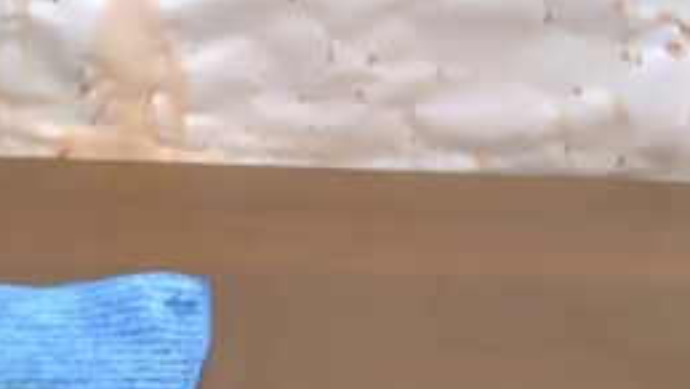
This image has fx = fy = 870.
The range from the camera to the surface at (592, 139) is 0.63 metres.
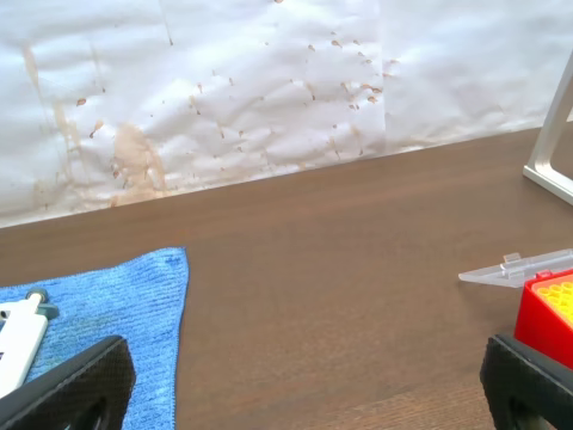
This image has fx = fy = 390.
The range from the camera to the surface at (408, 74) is 0.60 metres.
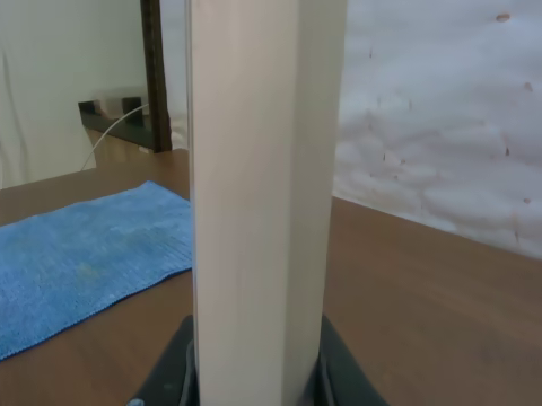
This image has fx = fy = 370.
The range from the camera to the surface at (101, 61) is 1.50 metres.
